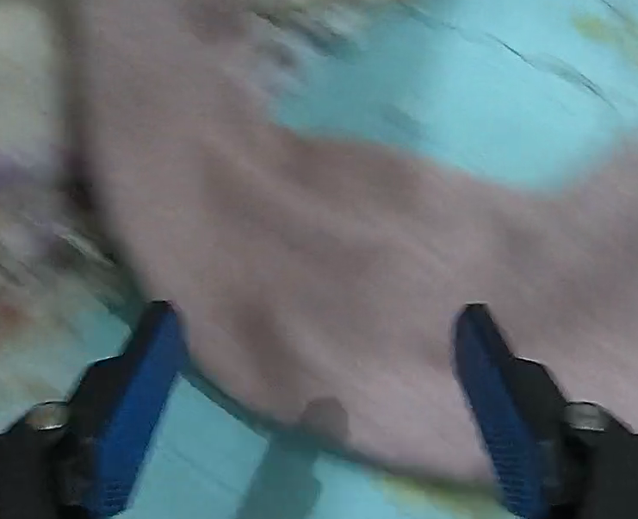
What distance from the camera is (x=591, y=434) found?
0.245 ft

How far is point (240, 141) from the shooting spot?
0.781 feet

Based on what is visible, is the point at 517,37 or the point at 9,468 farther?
the point at 517,37

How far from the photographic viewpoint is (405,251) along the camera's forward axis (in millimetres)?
219

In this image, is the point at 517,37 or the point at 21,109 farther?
the point at 517,37

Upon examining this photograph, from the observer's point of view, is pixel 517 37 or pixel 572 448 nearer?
pixel 572 448

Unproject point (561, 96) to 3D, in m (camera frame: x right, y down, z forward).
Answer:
(0.133, -0.084, 0.258)

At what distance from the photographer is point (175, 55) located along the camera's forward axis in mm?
205

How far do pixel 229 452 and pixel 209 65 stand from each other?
0.16m

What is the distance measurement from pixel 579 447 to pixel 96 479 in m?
0.07

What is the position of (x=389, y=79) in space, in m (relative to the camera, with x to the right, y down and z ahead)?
(0.037, -0.094, 0.267)

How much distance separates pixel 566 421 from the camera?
79mm

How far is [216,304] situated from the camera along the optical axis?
189 millimetres

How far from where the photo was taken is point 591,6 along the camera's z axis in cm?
28.7

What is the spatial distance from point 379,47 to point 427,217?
111 millimetres

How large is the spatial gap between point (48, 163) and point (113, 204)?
31 mm

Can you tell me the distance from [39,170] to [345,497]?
15.7cm

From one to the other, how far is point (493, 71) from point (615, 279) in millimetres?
141

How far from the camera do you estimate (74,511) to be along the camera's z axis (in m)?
0.07

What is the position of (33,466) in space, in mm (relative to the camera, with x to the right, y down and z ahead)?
(-42, 33, 68)

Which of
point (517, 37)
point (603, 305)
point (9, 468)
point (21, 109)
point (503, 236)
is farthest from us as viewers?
point (517, 37)

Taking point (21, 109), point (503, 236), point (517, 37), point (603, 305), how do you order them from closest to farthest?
point (21, 109) < point (603, 305) < point (503, 236) < point (517, 37)

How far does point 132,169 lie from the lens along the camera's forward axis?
20.2cm
